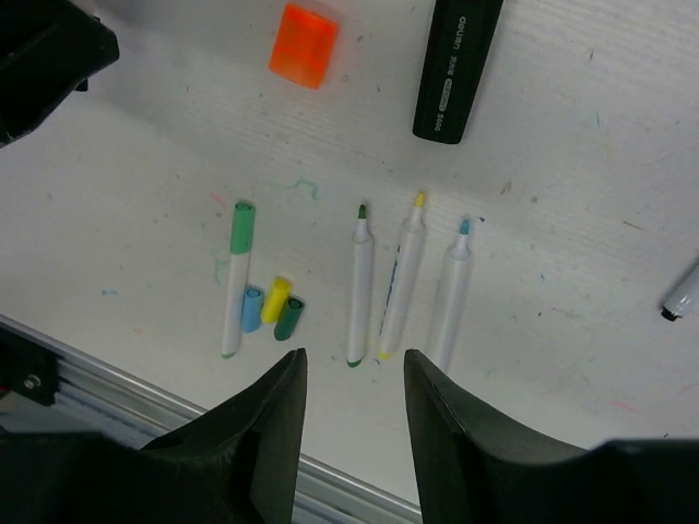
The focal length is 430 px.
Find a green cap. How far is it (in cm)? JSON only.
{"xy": [244, 215], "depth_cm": 25.7}
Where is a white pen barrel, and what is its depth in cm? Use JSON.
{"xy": [238, 262], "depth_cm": 28.0}
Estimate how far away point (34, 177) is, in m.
0.296
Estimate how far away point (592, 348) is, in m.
0.243
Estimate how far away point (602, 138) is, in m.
0.193
